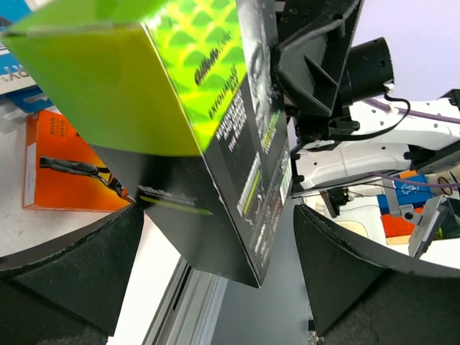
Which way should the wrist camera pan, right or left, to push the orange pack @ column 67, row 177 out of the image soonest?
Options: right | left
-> right
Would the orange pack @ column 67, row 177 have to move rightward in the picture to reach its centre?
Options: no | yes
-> yes
